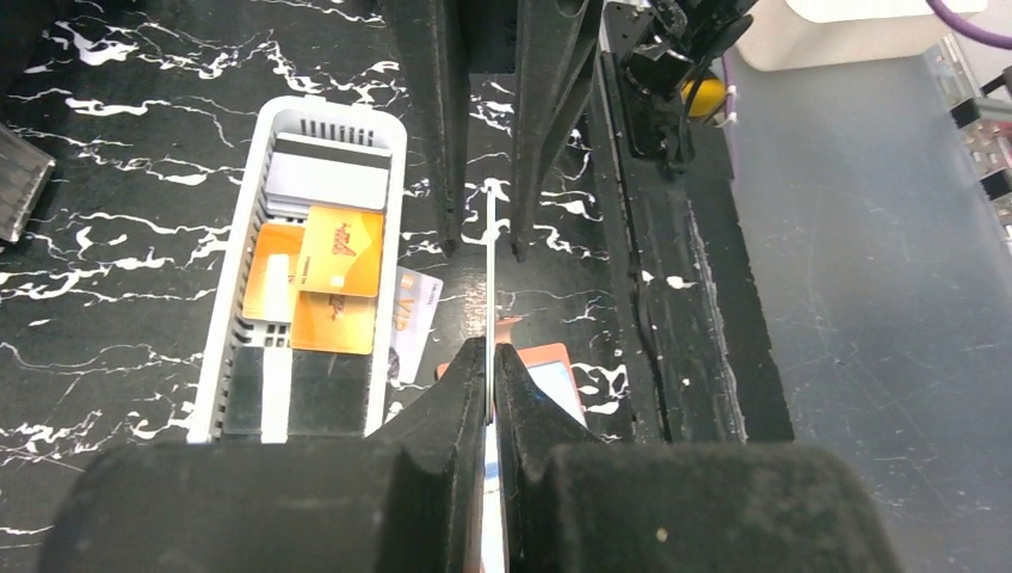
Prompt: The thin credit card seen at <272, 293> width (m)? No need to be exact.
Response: It measures about 0.03 meters.

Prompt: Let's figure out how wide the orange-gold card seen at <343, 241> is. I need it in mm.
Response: Around 54 millimeters across.

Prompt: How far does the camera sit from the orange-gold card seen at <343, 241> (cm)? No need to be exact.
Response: 37 centimeters.

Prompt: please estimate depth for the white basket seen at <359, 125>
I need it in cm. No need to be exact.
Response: Maybe 40 centimeters.

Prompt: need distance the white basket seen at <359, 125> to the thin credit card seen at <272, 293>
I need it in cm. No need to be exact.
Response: They're about 15 centimeters apart.

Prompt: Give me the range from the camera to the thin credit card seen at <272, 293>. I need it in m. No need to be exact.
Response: Its depth is about 0.35 meters.

